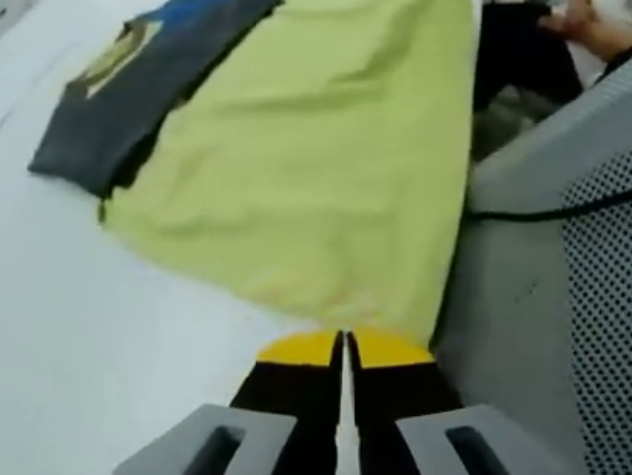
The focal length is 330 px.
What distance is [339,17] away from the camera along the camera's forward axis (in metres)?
0.287

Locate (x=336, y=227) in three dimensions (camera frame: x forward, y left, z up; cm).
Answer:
(19.8, -1.3, 0.6)

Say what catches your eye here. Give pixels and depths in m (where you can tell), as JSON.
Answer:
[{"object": "dark grey folded garment", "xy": [122, 107], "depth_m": 0.250}, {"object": "yellow garment", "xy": [299, 153], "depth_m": 0.220}, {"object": "white table", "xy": [6, 323]}]

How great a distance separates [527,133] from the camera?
0.562 ft

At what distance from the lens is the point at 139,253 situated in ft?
0.648

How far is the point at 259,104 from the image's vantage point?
241 millimetres

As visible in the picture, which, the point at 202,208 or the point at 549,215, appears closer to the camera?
the point at 549,215

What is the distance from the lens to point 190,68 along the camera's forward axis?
0.869ft

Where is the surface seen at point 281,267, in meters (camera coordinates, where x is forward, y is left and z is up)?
(0.190, 0.020, -0.018)

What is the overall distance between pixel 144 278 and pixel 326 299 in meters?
0.117

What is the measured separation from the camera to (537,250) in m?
0.140

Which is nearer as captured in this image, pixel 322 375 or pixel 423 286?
pixel 322 375

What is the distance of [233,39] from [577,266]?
33.9 centimetres

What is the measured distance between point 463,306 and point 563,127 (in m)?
0.119

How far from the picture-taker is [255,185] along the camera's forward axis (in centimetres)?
21.2

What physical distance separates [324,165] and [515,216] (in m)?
0.126

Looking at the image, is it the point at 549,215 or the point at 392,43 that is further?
the point at 392,43

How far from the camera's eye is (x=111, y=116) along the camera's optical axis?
0.246 metres
